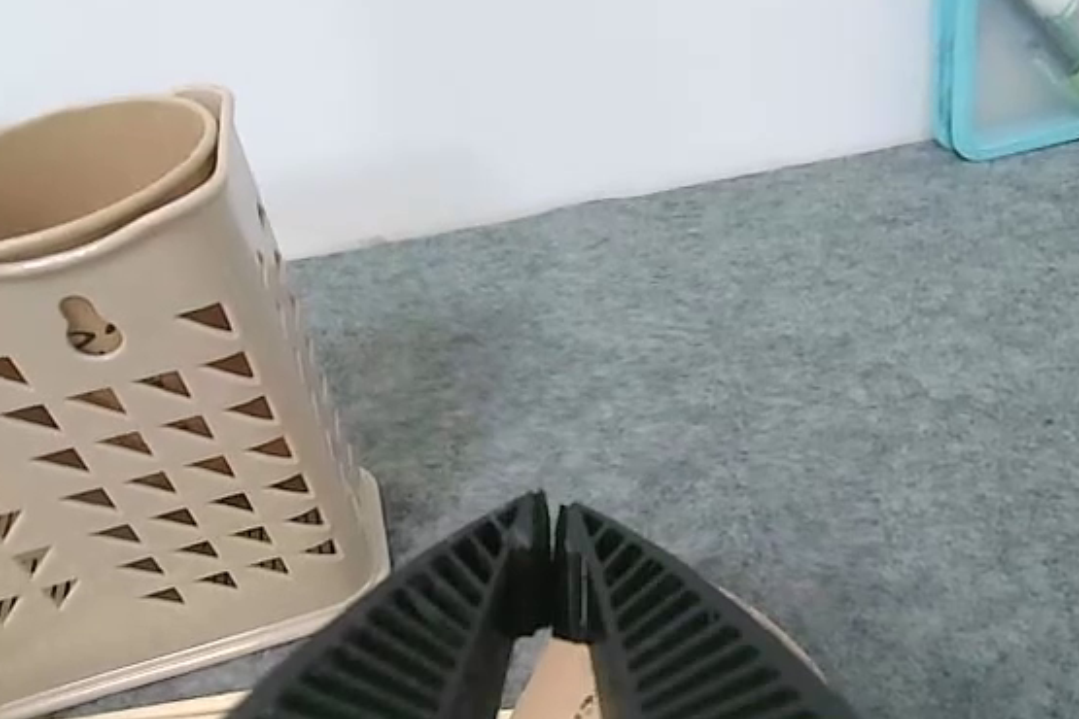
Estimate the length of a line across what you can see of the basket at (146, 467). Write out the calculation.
Real span ≈ 17.9 cm
Opposite edges: (49, 113), (191, 668)
Apparent span = √((191 − 49)² + (668 − 113)²) = 573 px
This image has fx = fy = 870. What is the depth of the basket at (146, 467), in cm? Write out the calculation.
Distance = focal length × real span / apparent span = 870 × 17.9 / 573 = 27.2 cm
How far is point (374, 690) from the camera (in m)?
0.090
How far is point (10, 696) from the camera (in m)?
0.285
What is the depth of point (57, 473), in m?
0.239
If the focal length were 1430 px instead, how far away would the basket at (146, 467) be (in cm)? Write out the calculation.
Distance = focal length × real span / apparent span = 1430 × 17.9 / 573 = 44.7 cm
